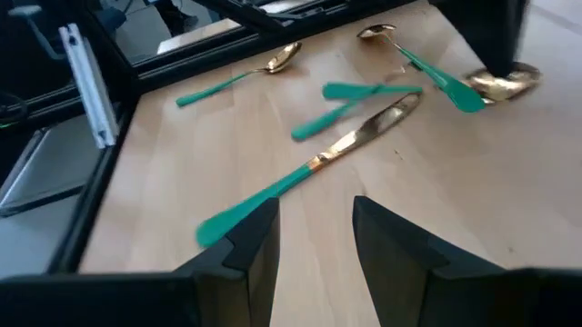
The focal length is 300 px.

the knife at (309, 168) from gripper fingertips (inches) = 5.1
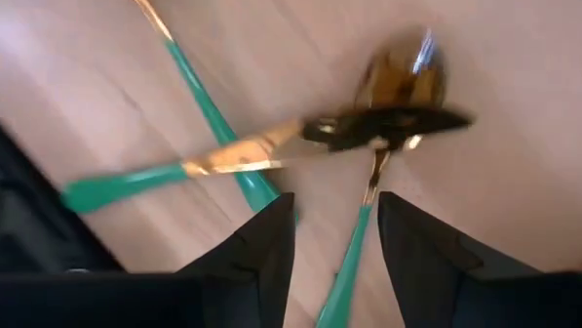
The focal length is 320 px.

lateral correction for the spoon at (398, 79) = right
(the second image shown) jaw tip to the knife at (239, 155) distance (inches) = 2.5
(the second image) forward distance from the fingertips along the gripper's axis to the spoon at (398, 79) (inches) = 1.1
